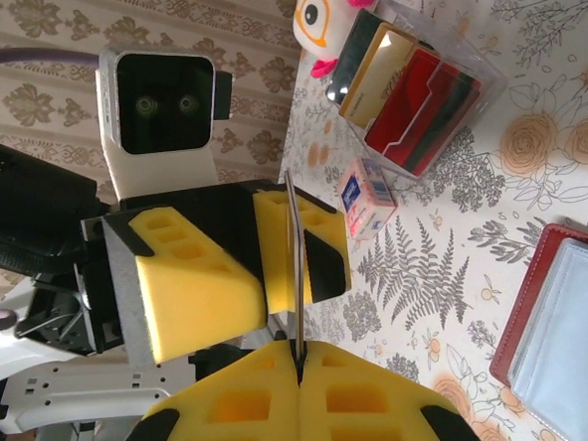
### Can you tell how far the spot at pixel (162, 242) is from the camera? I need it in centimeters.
Roughly 13.1cm

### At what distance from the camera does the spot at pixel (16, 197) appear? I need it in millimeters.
Roughly 199mm

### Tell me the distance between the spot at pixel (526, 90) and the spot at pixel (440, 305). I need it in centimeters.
Roughly 16.7cm

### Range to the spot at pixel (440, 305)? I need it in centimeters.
Roughly 30.8cm

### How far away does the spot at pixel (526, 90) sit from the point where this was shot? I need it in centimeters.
Roughly 25.3cm

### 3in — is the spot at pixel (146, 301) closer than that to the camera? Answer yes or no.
No

